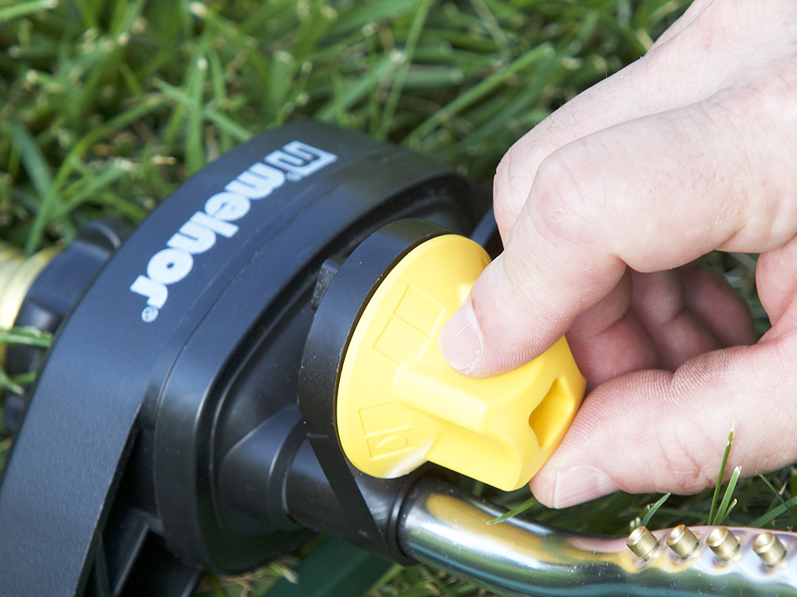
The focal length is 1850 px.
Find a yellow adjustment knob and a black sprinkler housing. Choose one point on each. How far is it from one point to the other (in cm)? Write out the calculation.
Yellow adjustment knob: pixel (437, 396), depth ~ 38.5 cm
Black sprinkler housing: pixel (197, 399), depth ~ 40.7 cm
Offset in the image plane ~ 5.2 cm
Depth offset = 40.7 - 38.5 = 2.2 cm
Total distance = sqrt(offset in the image plane**2 + depth offset**2) = sqrt(5.2**2 + 2.2**2) = 5.6 cm
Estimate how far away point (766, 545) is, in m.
0.364
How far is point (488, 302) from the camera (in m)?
0.381
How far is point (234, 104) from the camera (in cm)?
54.2
